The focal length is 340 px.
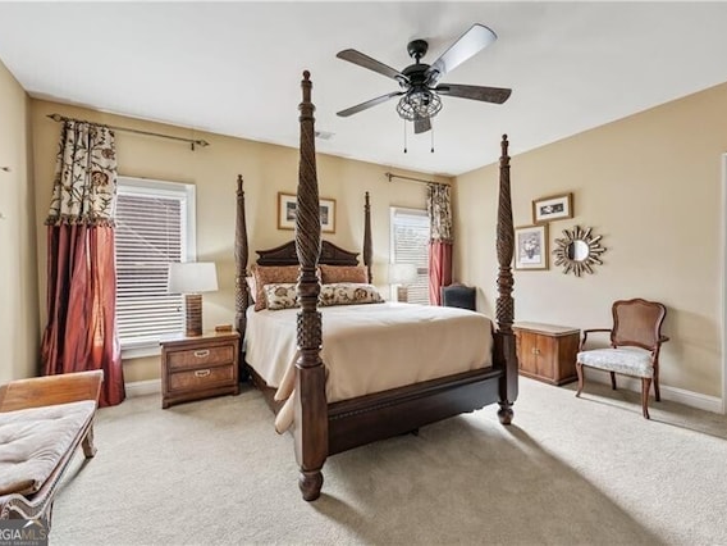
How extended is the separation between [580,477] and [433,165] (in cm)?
422

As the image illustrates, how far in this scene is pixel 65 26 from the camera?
7.36 ft

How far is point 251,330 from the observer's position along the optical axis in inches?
136

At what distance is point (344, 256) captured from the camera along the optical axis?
457cm

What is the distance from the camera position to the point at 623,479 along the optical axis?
6.40 ft

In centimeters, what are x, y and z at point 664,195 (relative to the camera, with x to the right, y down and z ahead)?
(287, -74, 313)

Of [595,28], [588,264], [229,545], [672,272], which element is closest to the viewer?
[229,545]

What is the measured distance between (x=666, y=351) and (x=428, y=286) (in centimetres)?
301

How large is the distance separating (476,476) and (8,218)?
3.76 metres

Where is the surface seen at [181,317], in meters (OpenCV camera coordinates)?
(-1.96, 0.48, 3.77)

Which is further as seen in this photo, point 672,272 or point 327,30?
point 672,272

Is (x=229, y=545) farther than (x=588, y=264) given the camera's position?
No

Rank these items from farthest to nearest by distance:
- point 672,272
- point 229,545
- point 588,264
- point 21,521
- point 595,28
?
point 588,264 → point 672,272 → point 595,28 → point 229,545 → point 21,521

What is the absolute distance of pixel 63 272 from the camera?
3131 mm

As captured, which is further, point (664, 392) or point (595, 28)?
point (664, 392)

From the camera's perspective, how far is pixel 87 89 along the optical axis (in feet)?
9.84

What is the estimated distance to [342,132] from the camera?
387 centimetres

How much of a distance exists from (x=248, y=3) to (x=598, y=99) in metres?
3.02

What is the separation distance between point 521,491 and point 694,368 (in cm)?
237

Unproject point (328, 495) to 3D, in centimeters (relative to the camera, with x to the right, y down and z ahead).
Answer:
(-19, 124, 193)

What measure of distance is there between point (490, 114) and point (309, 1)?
2.11 metres

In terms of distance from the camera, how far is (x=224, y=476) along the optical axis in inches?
84.0

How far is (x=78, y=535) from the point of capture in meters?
1.69
